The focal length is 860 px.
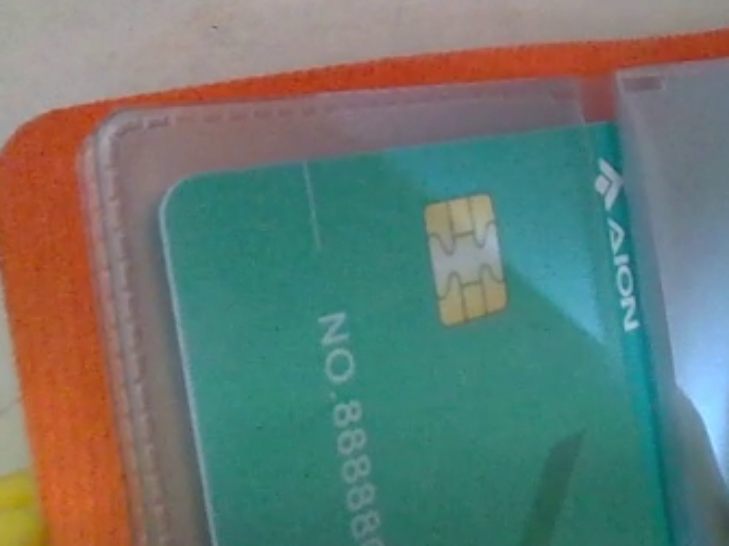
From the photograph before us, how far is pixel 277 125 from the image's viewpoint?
0.264 ft

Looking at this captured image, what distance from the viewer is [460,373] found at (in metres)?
0.083

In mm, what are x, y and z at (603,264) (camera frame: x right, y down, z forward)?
(25, -1, 88)

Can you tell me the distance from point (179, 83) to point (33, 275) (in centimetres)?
3.0

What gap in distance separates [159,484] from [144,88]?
0.144 feet

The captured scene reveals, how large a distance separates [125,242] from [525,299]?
38 mm

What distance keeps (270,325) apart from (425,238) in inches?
0.65

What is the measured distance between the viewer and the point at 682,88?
3.66 inches

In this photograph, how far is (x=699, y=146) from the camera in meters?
0.092

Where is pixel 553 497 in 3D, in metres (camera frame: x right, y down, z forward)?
(0.019, 0.022, 0.087)

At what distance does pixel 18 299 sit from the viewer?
0.251ft

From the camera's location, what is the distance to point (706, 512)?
0.092 m

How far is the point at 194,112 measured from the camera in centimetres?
7.8

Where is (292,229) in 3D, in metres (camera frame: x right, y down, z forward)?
(-0.006, -0.004, 0.078)

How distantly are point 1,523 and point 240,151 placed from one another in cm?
3.9

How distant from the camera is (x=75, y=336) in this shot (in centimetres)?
7.6

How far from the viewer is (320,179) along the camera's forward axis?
0.079 m
